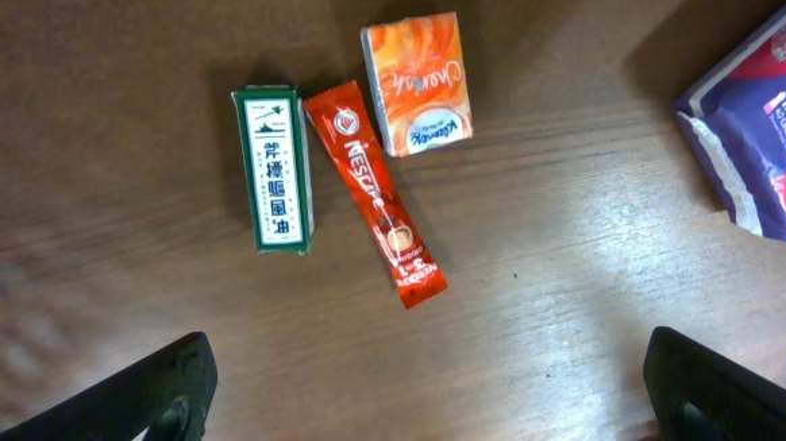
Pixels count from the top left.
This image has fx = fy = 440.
fingertips to the red packet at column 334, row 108, forward component along the gripper's pointing direction only in mm? Number only. 185
Compute the left/right, up/down and forward/back components of the move to the small green carton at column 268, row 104, in the hand frame. In mm, please. Number only. Positive means right and down and forward. -89, -14, 164
How far to the side of the end effector does the red packet lie in mm? Number only. Count right as positive. -58
